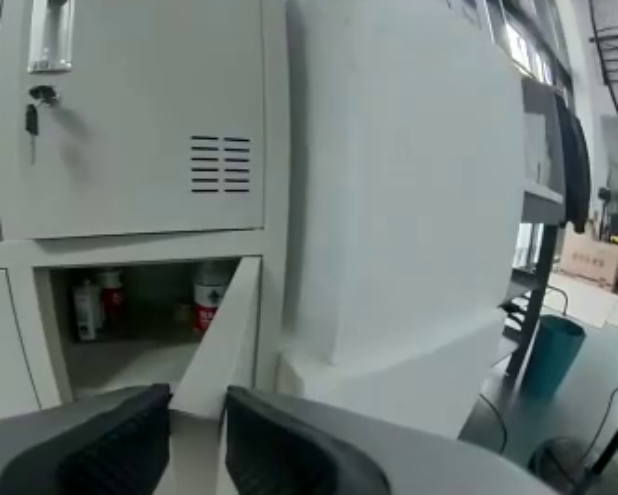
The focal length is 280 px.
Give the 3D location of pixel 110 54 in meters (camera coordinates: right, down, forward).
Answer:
(-0.171, -0.190, 0.189)

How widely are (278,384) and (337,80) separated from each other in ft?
1.270

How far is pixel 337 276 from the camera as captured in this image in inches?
13.07

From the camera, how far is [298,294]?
0.389m

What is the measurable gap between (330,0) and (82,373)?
1.980 ft

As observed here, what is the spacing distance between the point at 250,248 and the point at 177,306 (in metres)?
0.336

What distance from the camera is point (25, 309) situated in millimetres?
188

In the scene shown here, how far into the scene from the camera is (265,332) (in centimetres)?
35.1

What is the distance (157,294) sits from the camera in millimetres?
583

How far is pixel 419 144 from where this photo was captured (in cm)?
35.5

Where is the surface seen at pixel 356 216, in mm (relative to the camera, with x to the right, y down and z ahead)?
(52, -33, 316)

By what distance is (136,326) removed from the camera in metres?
0.469

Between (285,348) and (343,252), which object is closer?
(343,252)

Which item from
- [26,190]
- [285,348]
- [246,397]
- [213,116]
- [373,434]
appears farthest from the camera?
[285,348]

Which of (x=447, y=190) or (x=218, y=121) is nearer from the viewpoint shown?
(x=218, y=121)

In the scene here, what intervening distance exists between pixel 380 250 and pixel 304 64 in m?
0.239

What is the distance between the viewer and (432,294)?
42.1cm
